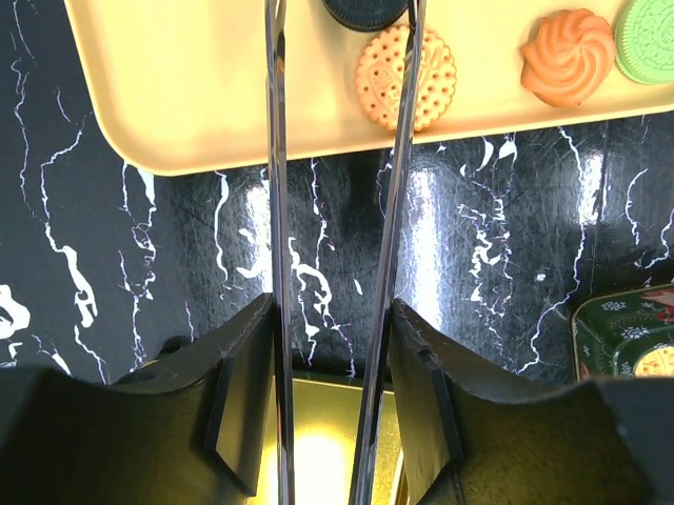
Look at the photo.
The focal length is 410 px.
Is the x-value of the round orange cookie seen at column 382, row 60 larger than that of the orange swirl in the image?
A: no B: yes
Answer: A: no
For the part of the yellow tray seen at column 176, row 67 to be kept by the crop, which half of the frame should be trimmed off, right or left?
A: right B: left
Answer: A: right
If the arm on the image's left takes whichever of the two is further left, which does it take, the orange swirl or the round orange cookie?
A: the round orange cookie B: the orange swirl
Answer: A: the round orange cookie
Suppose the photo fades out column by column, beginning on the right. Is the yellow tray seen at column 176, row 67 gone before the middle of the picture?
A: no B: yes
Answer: A: no
